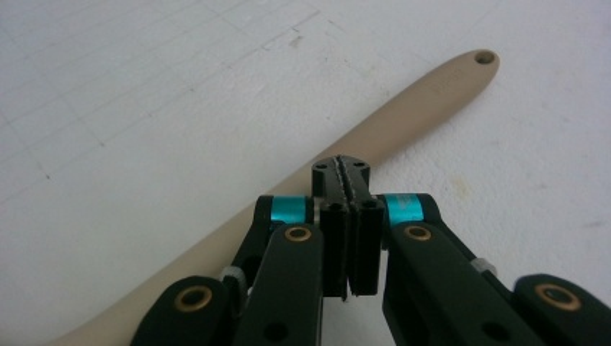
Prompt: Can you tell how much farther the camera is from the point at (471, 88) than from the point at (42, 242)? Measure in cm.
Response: 3.9 cm

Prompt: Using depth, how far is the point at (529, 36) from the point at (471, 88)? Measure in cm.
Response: 7.3 cm

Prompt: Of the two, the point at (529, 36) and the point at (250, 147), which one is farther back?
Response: the point at (529, 36)

